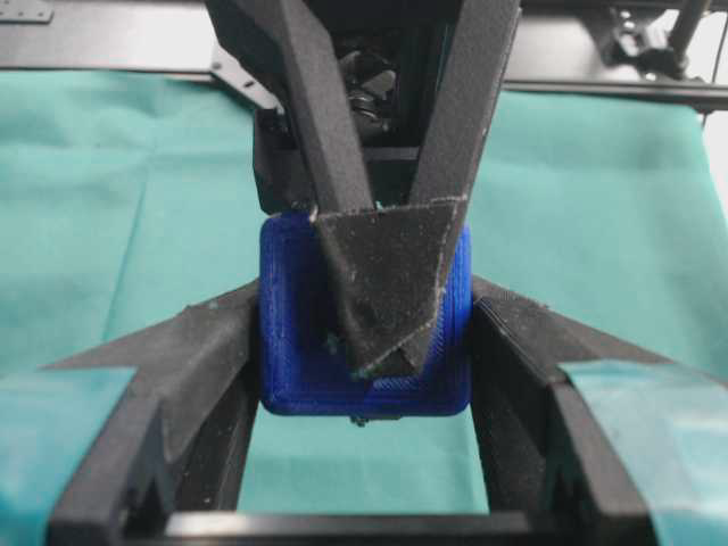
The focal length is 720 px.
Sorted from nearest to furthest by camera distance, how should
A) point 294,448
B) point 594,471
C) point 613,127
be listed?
point 594,471, point 294,448, point 613,127

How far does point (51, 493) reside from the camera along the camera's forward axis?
87 mm

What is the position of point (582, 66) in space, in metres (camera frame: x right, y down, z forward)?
(0.219, -0.192, 0.685)

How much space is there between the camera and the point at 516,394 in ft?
0.39

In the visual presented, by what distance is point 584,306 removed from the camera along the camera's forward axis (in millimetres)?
506

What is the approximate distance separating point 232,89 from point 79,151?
136 mm

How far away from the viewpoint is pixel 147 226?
0.53 meters

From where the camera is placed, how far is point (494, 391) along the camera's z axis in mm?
142

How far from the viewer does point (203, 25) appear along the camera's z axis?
2.303ft

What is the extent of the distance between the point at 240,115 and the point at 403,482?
0.34 meters

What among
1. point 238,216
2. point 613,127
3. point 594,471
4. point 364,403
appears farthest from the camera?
point 613,127

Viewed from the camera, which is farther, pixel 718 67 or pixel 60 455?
pixel 718 67

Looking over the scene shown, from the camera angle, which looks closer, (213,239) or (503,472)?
(503,472)

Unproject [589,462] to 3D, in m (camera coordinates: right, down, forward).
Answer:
(0.028, 0.023, 0.086)

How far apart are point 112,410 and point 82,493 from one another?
0.01m

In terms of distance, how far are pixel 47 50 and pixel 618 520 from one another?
0.70 m

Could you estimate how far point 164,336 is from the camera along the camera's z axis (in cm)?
11.8

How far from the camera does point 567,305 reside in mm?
506

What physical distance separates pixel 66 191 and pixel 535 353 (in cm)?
51.0

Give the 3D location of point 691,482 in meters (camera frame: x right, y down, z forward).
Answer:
(0.041, 0.026, 0.086)

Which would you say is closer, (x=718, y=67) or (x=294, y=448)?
(x=294, y=448)

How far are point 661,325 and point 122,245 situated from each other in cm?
38.4

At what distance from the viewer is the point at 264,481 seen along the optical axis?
41.7 centimetres
